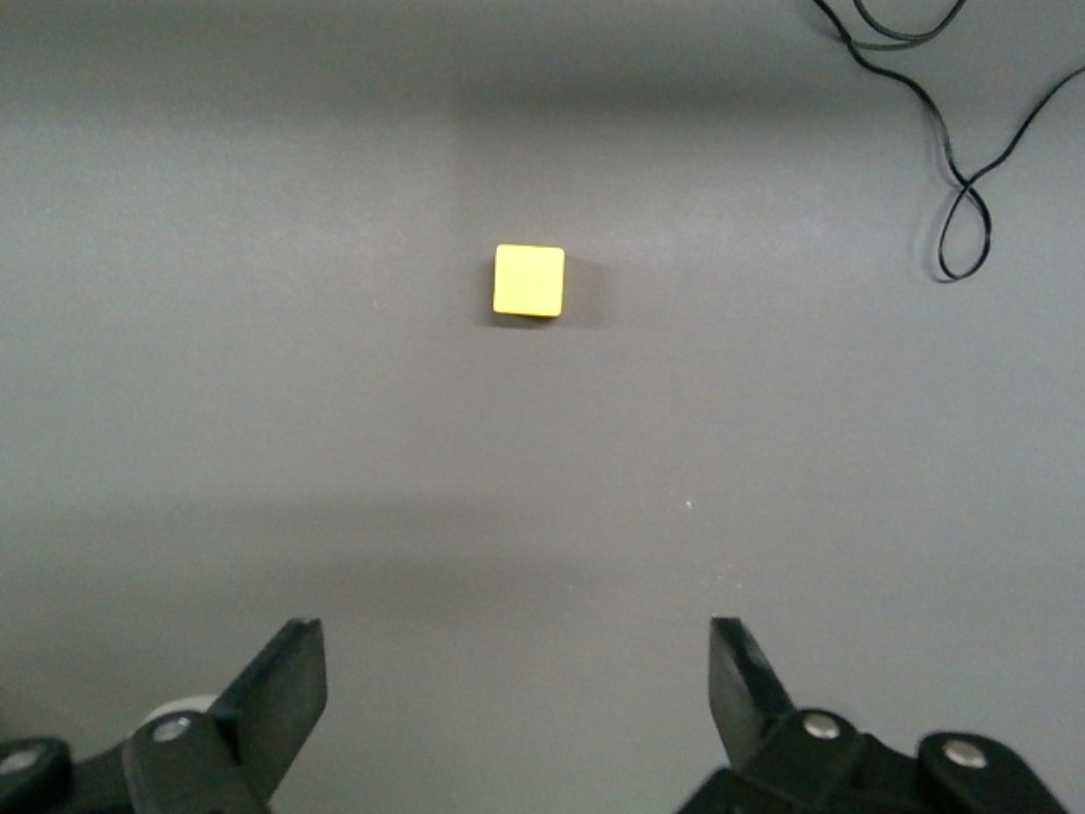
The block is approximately 5.2 cm in width.
